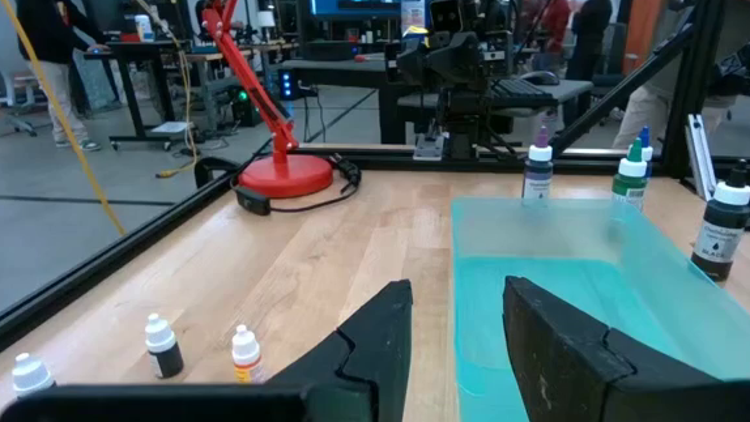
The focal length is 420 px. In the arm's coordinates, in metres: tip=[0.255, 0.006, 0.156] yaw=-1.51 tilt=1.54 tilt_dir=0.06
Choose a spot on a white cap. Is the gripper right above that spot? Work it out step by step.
White cap: at (244, 342)
Going straight down, the gripper lands: below the image
Gap right in the image ≈ -0.123 m
Gap up in the image ≈ 0.132 m
Image right, in the arm's axes = (cos(yaw), sin(yaw)) = (cos(-1.51), sin(-1.51)) = (0.061, -0.998)
Image up, in the arm's axes = (-sin(yaw), cos(yaw)) = (0.998, 0.061)
Move = gap right * image right + gap up * image up = -0.123 * (0.061, -0.998) + 0.132 * (0.998, 0.061) = (0.124, 0.131) m
Goal = tip + move = (0.255, 0.006) + (0.124, 0.131) = (0.379, 0.137) m
Length of the move = sqrt(0.124^2 + 0.131^2) = 0.180 m
Lined up (within 0.02 m)? 0.180 >= 0.02, so no
